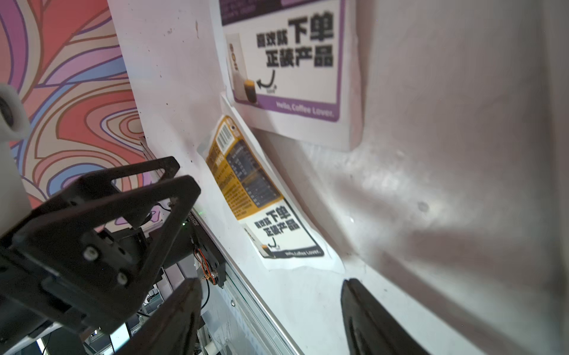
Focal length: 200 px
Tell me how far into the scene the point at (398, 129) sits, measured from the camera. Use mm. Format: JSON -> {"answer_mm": 76}
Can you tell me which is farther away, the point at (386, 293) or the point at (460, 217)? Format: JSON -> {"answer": "point at (386, 293)"}
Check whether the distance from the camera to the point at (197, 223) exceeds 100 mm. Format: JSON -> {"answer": true}
